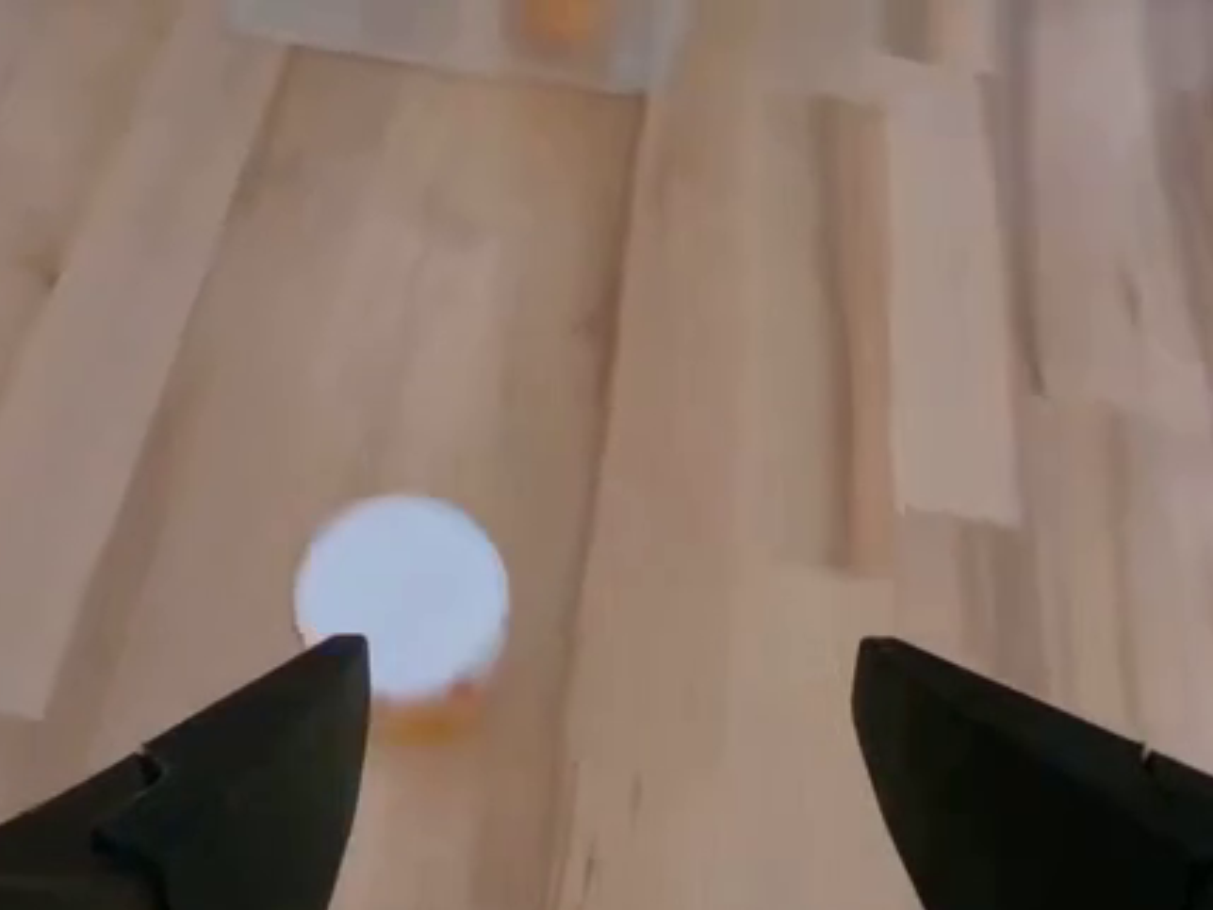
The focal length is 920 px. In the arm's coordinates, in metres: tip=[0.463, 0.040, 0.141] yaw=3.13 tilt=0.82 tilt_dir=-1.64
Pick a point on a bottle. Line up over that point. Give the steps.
Bottle: at (402, 609)
Spot straight below the gripper: (543, 833)
Gap right in the image ≈ -0.034 m
Gap up in the image ≈ 0.037 m
Image right, in the arm's axes = (cos(yaw), sin(yaw)) = (cos(3.13), sin(3.13)) = (-1.000, 0.012)
Image up, in the arm's axes = (-sin(yaw), cos(yaw)) = (-0.012, -1.000)
Move = gap right · image right + gap up · image up = -0.034 · (-1.000, 0.012) + 0.037 · (-0.012, -1.000) = (0.034, -0.037) m
Target = tip + move = (0.463, 0.040) + (0.034, -0.037) = (0.497, 0.003) m
Distance to move = √(0.034² + (-0.037)²) = 0.050 m
Lined up before the move (within 0.02 m)? 0.050 ≥ 0.02, so no
